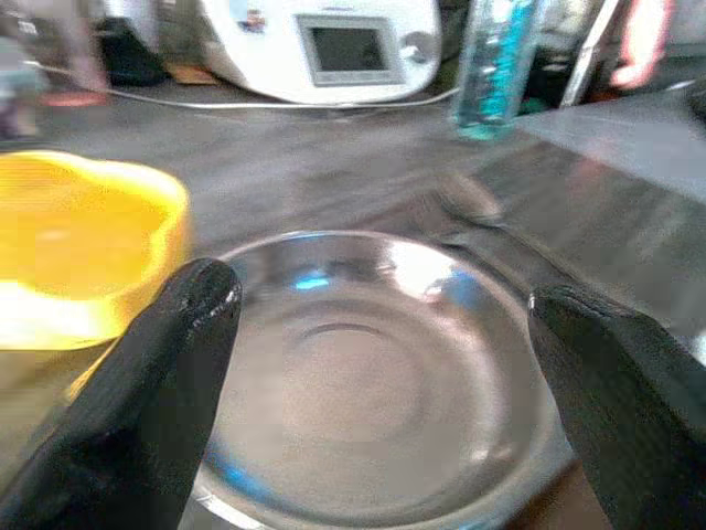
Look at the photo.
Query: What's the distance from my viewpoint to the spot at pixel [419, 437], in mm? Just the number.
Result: 186
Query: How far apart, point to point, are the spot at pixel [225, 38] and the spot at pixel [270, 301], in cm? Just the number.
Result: 36
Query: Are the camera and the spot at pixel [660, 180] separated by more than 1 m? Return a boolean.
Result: false
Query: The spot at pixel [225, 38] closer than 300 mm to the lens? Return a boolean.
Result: false
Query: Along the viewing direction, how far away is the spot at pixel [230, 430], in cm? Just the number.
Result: 17
